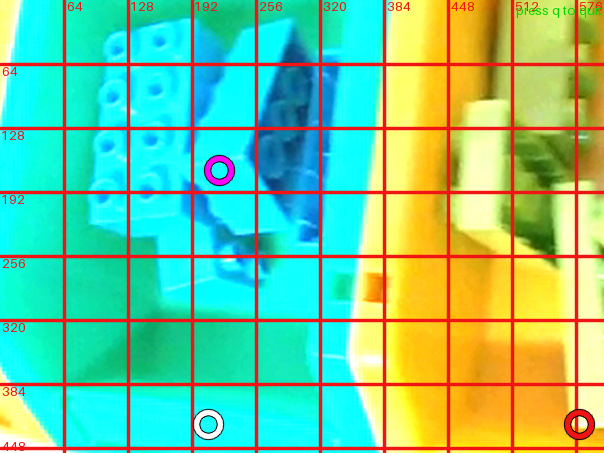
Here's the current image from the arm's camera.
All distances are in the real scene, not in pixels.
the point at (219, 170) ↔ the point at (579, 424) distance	11.9 centimetres.
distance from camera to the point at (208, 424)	23.8 centimetres.
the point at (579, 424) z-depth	20.0 centimetres.
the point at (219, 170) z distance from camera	23.8 centimetres.
